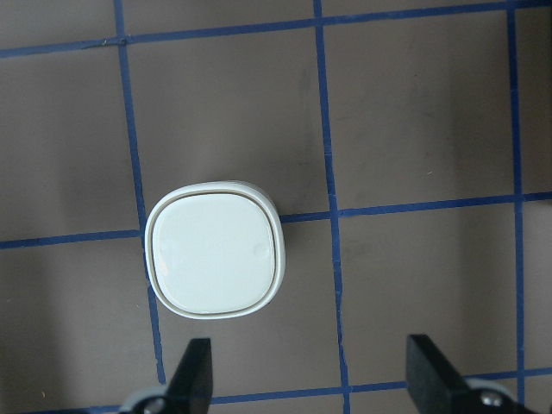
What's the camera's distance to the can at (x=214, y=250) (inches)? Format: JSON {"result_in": 15.3}
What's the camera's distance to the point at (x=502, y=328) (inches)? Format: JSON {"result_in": 20.9}
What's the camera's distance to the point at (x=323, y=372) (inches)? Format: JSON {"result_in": 21.1}
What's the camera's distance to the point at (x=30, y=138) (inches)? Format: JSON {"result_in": 19.5}
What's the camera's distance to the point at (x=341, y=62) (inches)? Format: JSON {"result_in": 19.3}
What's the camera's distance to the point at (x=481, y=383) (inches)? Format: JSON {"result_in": 21.2}
